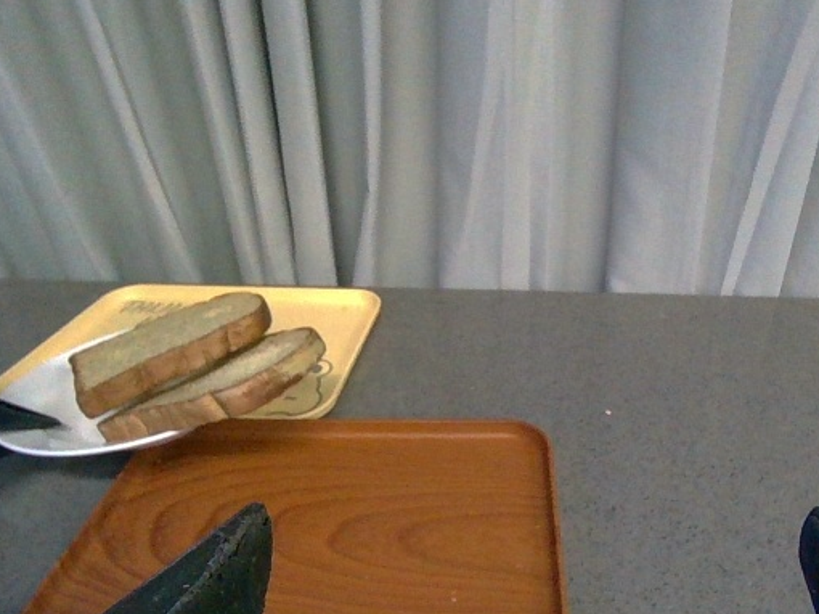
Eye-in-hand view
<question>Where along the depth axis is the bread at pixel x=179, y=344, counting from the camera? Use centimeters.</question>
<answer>About 42.6 centimeters.</answer>
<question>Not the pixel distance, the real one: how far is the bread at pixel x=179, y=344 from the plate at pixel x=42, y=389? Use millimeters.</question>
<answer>About 169 millimeters.</answer>
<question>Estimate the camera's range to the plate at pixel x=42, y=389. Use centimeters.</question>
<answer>About 50.4 centimeters.</answer>
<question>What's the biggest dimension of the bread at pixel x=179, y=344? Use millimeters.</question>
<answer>About 133 millimeters.</answer>
